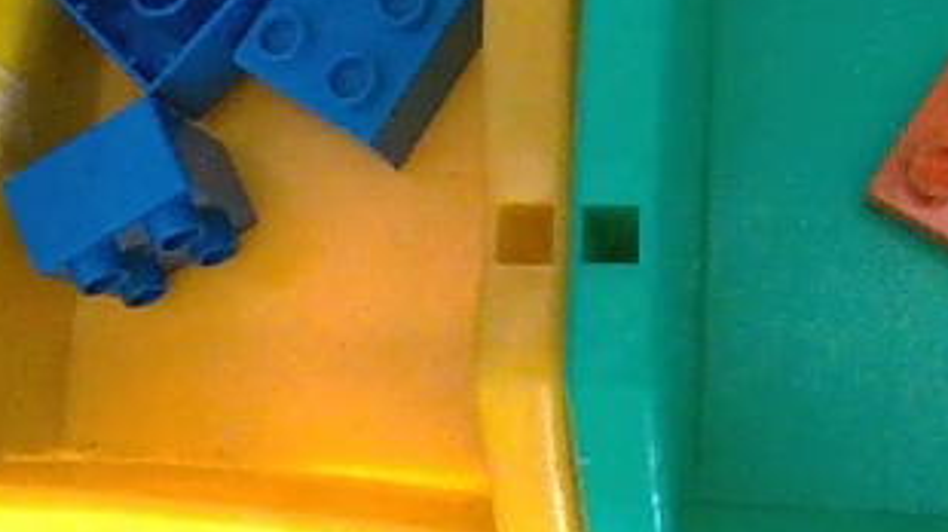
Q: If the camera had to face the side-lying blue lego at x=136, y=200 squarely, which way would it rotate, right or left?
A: left
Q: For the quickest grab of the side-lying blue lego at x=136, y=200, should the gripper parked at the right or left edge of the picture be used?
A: left
